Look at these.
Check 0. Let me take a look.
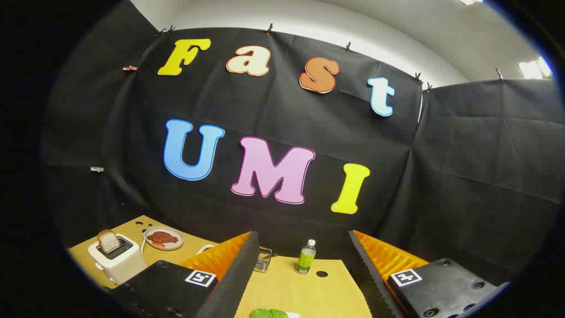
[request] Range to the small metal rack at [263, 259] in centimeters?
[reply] 65.1
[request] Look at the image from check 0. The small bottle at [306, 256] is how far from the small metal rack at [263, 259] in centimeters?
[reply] 17.9
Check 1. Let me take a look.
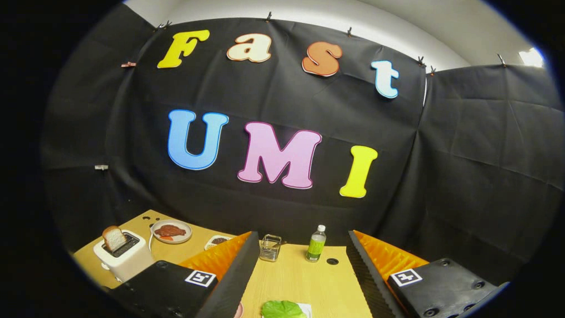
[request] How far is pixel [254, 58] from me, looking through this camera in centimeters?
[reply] 80.3
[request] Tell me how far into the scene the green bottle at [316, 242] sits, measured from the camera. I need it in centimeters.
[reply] 63.9
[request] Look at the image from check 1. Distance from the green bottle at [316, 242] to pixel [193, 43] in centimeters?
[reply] 134.1
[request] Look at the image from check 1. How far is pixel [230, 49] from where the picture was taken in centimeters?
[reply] 79.1
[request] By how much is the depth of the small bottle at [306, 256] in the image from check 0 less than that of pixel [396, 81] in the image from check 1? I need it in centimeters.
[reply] 18.4
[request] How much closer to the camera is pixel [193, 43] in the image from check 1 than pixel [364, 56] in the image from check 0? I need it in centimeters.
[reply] 12.4
